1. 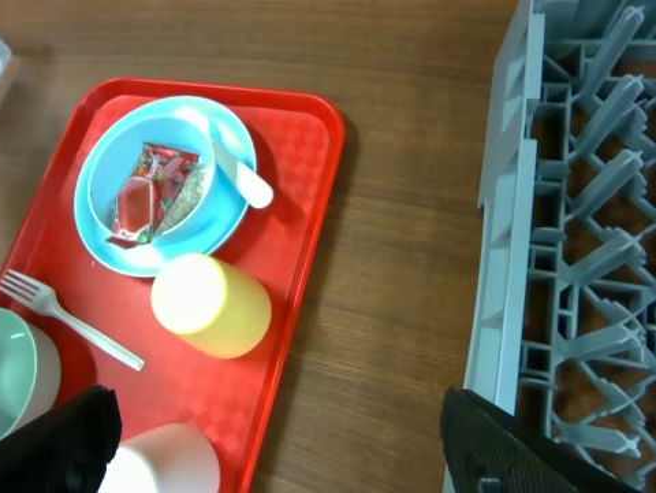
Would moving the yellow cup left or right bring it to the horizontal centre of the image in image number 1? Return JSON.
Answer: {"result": "right"}
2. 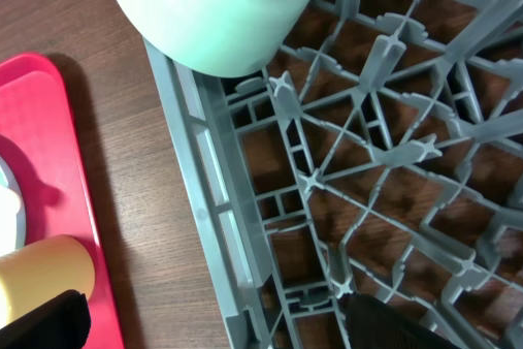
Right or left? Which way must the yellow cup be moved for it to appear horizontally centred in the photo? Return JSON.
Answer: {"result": "right"}
